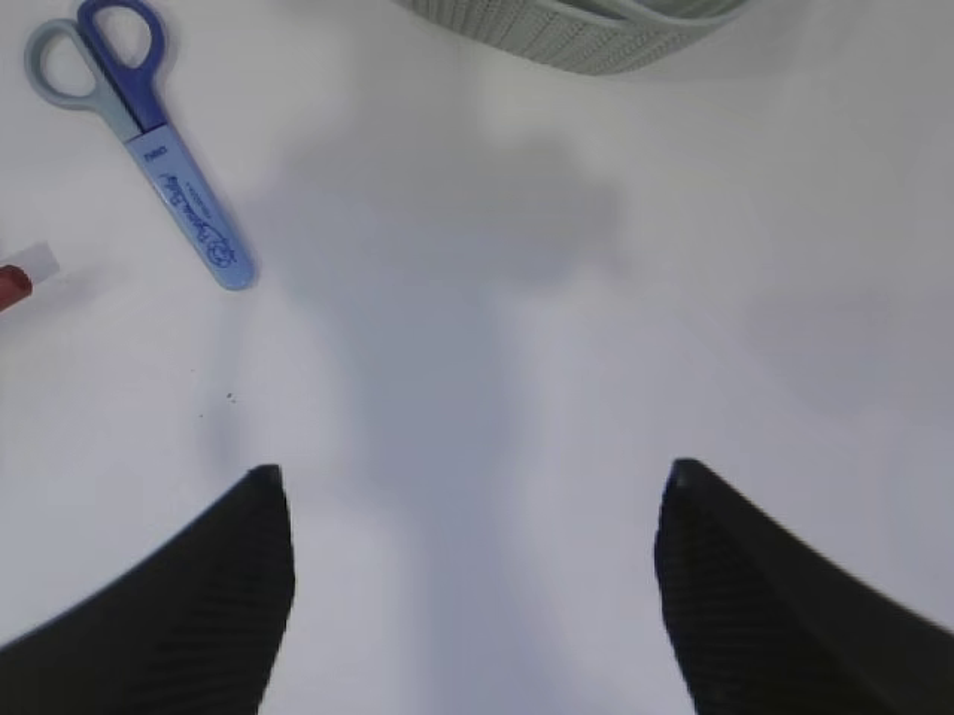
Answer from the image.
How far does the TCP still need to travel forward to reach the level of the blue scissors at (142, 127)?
roughly 19.6 cm

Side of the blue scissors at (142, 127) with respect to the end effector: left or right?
left

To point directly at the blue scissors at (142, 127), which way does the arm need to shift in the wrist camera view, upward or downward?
up

